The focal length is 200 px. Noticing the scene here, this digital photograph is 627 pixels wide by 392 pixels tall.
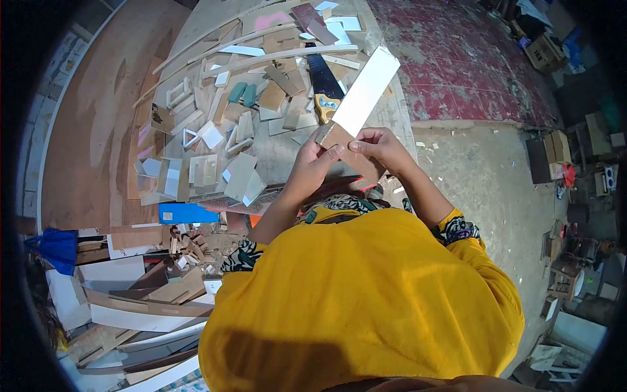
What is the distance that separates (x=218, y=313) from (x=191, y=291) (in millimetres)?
1366

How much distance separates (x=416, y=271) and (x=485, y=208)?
1578 millimetres

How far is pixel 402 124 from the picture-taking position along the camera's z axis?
581 millimetres

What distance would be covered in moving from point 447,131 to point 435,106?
22.0cm

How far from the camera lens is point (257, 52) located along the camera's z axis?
1.976 feet

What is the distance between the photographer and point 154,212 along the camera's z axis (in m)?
0.947

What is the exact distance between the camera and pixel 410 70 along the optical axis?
1.163 meters

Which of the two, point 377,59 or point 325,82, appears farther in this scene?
point 325,82

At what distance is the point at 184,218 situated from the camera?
116.2 cm

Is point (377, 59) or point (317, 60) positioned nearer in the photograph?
point (377, 59)

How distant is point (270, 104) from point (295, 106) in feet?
0.290

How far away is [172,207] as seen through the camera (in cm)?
106.9

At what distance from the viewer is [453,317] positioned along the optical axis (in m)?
0.144

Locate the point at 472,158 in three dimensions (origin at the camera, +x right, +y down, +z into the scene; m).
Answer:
(1.166, -0.348, 1.245)

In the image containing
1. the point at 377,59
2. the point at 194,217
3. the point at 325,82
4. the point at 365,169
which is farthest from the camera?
the point at 194,217

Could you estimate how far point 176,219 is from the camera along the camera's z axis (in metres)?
1.117

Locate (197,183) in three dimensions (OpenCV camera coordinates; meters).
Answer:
(-0.421, -0.064, 0.569)

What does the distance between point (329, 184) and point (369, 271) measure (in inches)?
20.09

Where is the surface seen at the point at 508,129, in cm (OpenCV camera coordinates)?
(164.2, -65.3, 113.3)

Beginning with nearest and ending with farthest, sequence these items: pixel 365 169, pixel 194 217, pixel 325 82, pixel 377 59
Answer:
pixel 377 59 < pixel 365 169 < pixel 325 82 < pixel 194 217

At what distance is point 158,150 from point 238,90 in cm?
44.3

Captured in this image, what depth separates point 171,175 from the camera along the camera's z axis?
1.980 feet

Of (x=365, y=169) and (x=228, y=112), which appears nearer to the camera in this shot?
(x=365, y=169)
